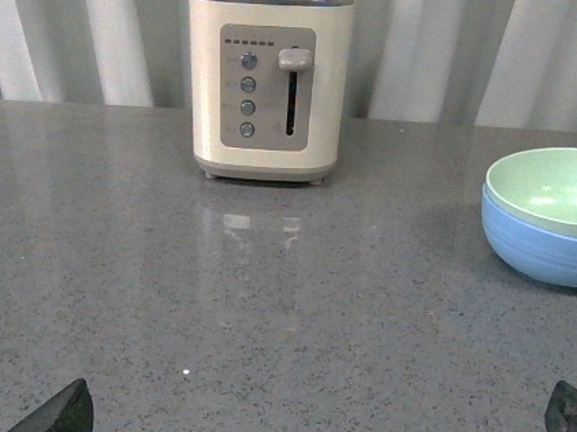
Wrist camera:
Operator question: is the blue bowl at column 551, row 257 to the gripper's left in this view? No.
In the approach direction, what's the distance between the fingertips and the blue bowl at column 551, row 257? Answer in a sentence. The blue bowl at column 551, row 257 lies ahead of the gripper tips, along the gripper axis, by 26.6 centimeters.
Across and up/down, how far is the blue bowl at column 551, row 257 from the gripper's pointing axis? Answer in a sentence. The sideways and vertical offset from the gripper's axis to the blue bowl at column 551, row 257 is 19.6 centimeters right and 10.6 centimeters down.
